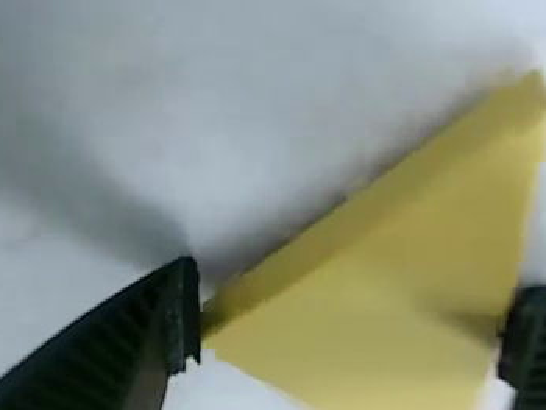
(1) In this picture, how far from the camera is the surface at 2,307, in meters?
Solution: 0.147
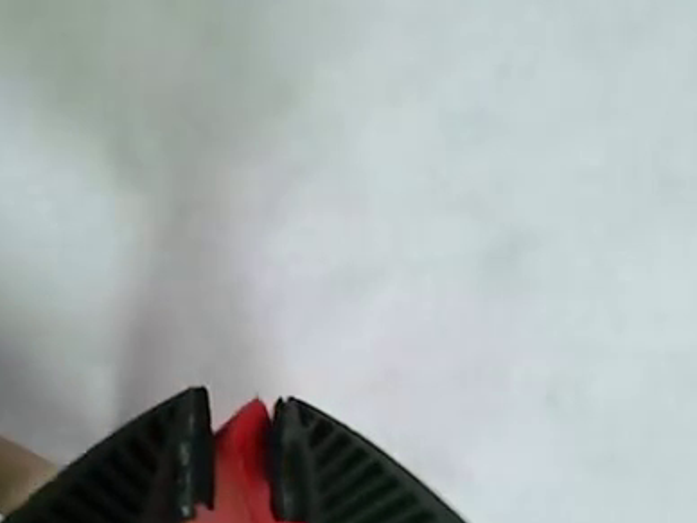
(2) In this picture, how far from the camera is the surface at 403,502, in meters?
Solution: 0.105
